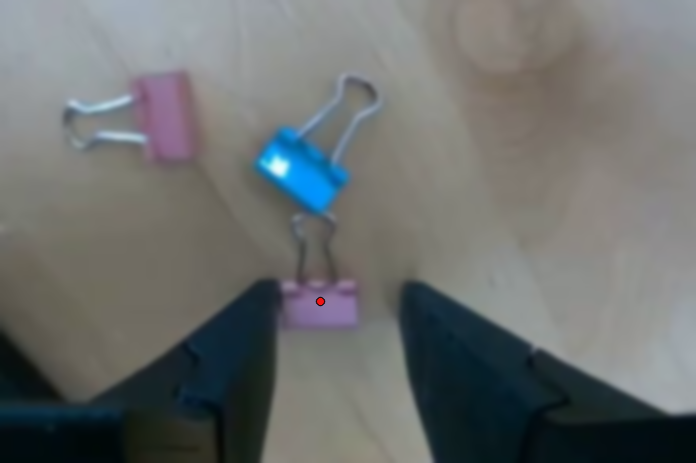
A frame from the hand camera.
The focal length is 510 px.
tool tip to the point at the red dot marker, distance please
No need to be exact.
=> about 11 mm
